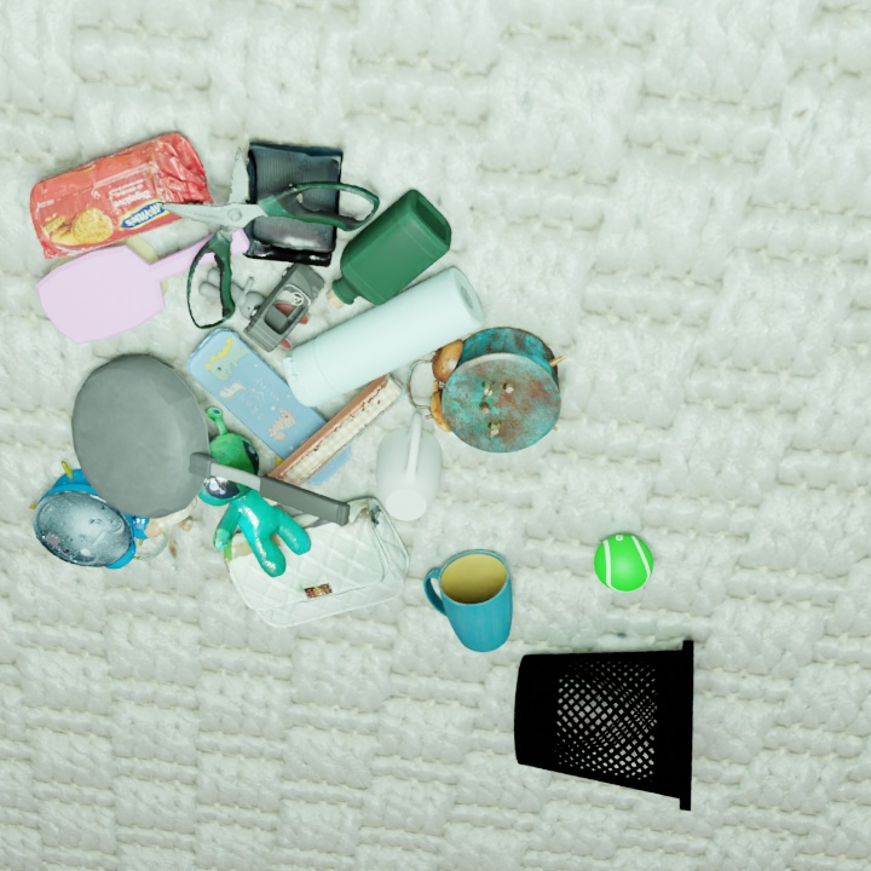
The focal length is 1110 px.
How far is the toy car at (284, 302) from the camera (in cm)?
108.9
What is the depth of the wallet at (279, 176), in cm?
104.4
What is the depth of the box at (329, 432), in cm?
115.4
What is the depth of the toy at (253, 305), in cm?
111.5
